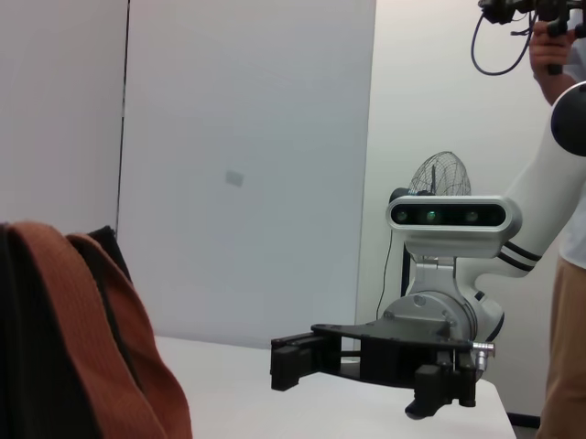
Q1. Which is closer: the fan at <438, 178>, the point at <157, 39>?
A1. The point at <157, 39>.

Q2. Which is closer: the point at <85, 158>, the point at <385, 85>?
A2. The point at <85, 158>.

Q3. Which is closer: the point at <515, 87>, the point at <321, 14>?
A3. The point at <321, 14>.

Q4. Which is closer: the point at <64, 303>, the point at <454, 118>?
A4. The point at <64, 303>.

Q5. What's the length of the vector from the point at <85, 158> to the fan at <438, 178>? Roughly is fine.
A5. 1.9 m.

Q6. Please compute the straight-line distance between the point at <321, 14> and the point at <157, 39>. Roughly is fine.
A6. 0.3 m.

